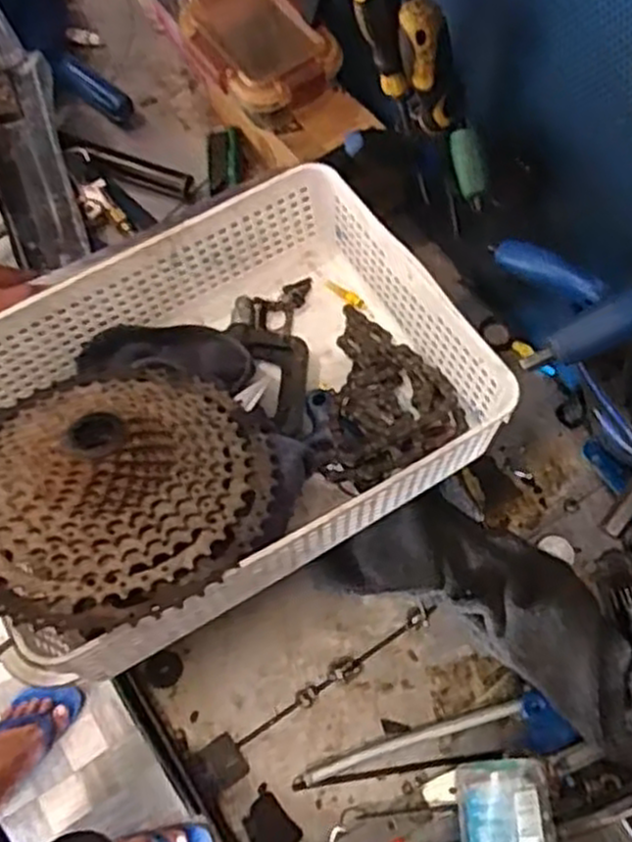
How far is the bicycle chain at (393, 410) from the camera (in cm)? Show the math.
Opposite edges: (357, 309), (357, 493)
Actual size ~ 13.1 cm
Size in pixels = 493 - 309 = 184 px
Focal length ~ 780 px
Depth = focal length * actual size / size in pixels = 780 * 13.1 / 184 = 55.5 cm
